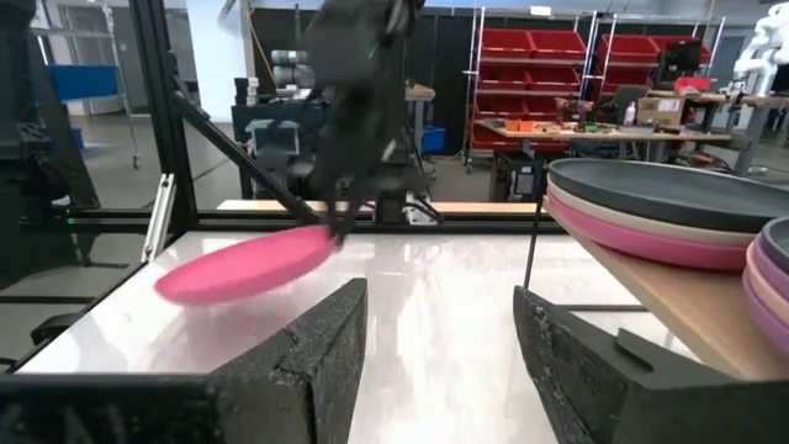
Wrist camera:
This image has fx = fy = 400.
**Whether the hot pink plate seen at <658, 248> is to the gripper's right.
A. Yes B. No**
A

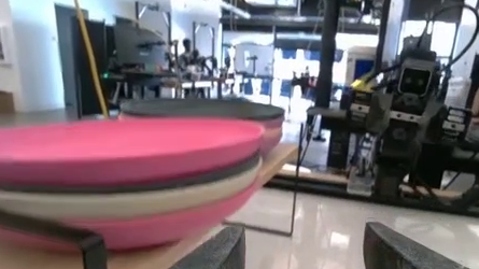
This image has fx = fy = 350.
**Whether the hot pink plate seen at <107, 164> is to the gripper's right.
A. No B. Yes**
A

